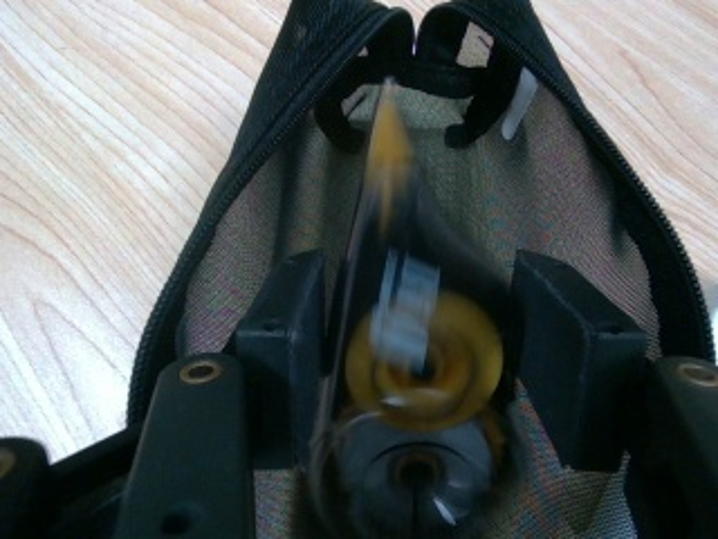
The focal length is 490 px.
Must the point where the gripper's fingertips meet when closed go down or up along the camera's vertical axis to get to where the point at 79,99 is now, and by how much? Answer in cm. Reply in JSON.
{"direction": "up", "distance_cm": 7.1}

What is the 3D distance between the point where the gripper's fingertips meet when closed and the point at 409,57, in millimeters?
84

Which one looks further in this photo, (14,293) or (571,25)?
(571,25)

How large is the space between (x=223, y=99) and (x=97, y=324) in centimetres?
9.2

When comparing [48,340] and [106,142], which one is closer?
[48,340]

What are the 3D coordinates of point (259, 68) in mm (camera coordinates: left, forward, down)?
(39, 190, -78)

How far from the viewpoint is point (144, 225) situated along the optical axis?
0.17 metres

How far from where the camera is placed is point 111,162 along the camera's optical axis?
0.18 m

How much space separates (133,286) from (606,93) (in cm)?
18.8

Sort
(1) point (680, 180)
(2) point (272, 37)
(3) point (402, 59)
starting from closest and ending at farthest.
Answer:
(3) point (402, 59) < (1) point (680, 180) < (2) point (272, 37)

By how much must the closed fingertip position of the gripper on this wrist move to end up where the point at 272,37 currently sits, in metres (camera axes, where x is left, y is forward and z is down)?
(0.046, 0.083, -0.100)

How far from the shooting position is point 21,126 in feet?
0.59

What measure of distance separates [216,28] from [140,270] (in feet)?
0.34

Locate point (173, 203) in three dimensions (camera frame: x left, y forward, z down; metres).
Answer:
(0.064, 0.171, -0.023)

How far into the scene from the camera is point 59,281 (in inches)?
6.37

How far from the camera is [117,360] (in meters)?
0.15

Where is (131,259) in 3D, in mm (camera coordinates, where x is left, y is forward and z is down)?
(76, 164, -3)

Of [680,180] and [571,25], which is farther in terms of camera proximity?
[571,25]

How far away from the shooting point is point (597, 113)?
18.4cm

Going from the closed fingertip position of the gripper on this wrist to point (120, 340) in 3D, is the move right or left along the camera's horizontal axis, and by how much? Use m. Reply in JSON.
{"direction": "left", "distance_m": 0.087}

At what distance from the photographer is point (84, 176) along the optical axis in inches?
6.88

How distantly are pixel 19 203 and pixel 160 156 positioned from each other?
5.0 centimetres

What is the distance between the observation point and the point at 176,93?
18.7 centimetres

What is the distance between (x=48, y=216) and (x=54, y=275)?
0.02 m

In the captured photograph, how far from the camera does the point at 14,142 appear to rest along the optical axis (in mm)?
179

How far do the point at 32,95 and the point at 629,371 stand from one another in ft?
0.71

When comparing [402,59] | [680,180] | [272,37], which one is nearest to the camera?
[402,59]
